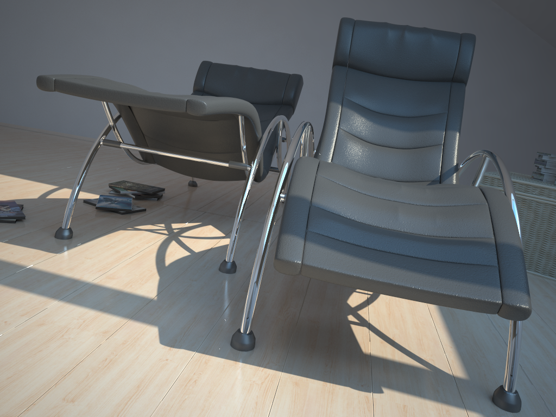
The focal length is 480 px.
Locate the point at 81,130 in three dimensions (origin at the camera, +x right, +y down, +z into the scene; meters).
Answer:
(-2.26, -0.90, 5.54)

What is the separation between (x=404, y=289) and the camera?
1.16m

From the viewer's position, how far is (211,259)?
216 centimetres

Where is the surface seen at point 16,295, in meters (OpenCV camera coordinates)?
(-0.83, 0.28, 1.53)

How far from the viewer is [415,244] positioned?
130cm

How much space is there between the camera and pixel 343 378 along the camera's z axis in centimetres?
135

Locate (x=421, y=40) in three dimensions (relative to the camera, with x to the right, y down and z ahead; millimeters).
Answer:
(768, -896, 2576)

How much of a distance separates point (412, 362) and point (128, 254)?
4.04 feet

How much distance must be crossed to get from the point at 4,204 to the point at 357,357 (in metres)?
1.91

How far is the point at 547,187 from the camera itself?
269 centimetres

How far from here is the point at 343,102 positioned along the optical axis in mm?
2494

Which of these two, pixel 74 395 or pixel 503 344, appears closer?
pixel 74 395

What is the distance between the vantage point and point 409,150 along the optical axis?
94.3 inches

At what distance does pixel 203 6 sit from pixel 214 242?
3.55 m

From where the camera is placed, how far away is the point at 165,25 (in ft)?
17.0

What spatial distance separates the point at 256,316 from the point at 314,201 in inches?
19.4

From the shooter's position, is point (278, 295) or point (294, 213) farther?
point (278, 295)

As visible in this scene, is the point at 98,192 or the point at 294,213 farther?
the point at 98,192

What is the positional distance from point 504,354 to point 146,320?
1.21 metres

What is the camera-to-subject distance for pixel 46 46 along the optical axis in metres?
5.43

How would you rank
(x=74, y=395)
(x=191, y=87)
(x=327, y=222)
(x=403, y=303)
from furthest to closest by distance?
(x=191, y=87) → (x=403, y=303) → (x=327, y=222) → (x=74, y=395)

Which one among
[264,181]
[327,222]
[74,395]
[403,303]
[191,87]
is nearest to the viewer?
[74,395]

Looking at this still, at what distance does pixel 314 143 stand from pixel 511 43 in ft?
10.7
